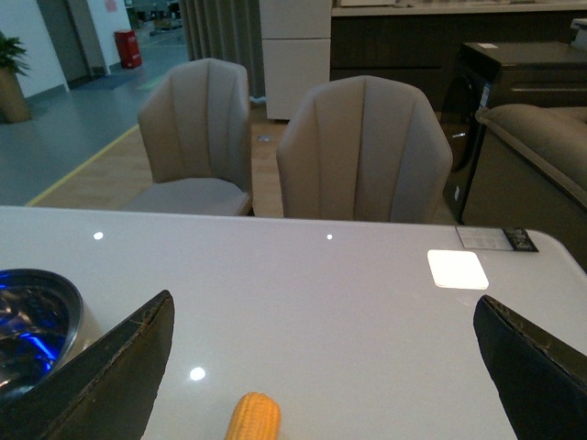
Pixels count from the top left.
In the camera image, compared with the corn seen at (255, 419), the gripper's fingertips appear higher.
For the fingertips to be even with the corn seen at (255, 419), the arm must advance 14.9 centimeters.
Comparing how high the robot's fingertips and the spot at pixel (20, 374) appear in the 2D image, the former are higher.
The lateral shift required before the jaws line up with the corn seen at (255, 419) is 4.8 centimeters left.
